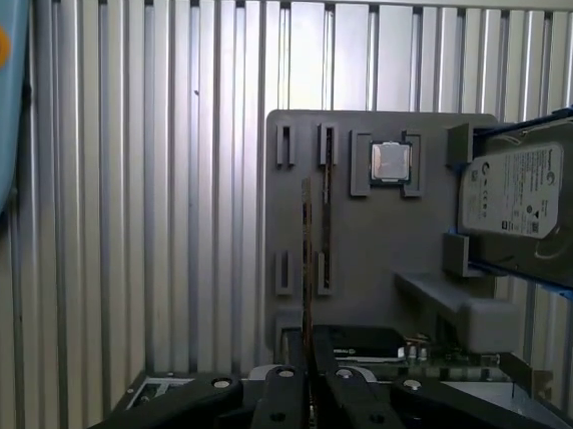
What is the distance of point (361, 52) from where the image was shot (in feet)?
1.152

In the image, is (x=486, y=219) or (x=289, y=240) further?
(x=289, y=240)

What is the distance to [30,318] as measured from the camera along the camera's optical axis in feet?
1.134

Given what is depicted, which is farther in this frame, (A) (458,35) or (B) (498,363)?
(A) (458,35)

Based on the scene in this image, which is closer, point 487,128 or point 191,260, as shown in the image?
point 487,128

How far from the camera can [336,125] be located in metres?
0.324

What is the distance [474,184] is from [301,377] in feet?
0.895

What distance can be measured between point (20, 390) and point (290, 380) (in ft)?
1.194

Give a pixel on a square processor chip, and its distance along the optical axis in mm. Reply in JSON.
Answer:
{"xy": [390, 162], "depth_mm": 340}

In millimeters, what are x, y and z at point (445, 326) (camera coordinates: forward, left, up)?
(346, -139, -98)

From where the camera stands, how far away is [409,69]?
354mm

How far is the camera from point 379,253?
0.355 meters

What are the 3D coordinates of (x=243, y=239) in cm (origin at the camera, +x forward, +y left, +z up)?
(35.2, 3.8, -2.2)

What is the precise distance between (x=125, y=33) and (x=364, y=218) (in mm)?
263

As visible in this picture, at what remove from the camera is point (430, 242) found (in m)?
0.357

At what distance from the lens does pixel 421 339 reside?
0.316 metres

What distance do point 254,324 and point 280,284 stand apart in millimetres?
51

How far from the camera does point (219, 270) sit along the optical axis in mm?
353

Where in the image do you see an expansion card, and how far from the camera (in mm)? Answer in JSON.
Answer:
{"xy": [358, 343], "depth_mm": 290}

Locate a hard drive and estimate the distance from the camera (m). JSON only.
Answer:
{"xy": [523, 203], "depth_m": 0.268}
